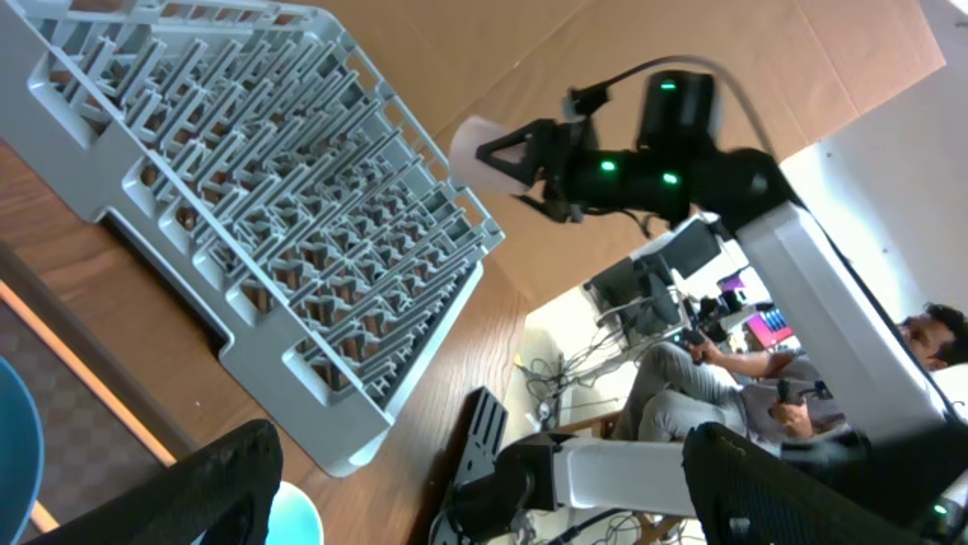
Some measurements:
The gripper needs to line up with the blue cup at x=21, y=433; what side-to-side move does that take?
Estimate: 26.6 centimetres left.
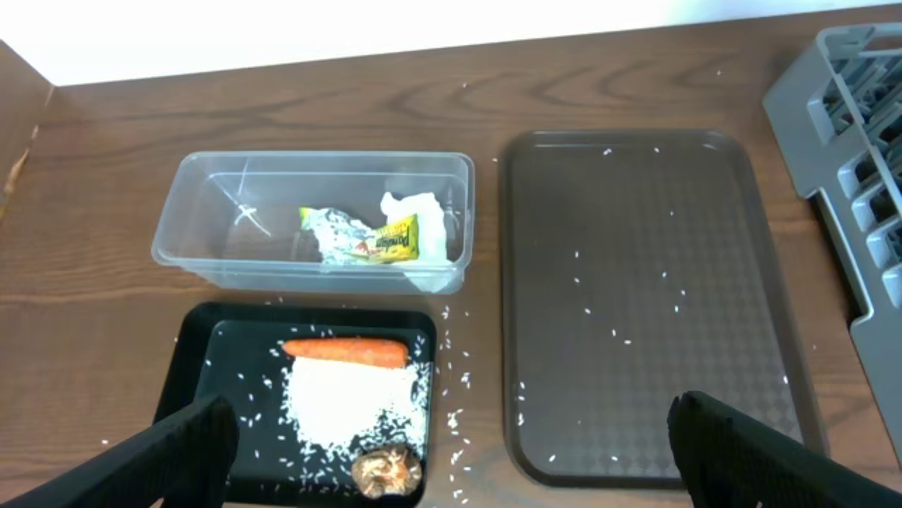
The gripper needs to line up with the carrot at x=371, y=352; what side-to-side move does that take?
Estimate: 8.5 centimetres left.
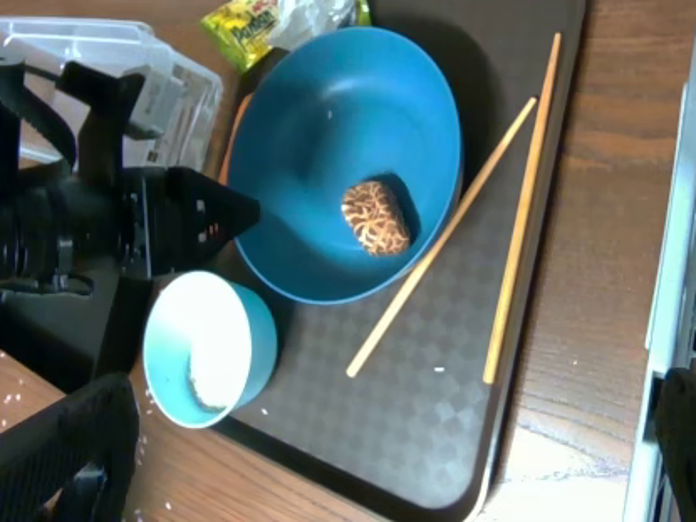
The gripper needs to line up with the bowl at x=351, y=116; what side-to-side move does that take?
Estimate: 4.3 centimetres left.
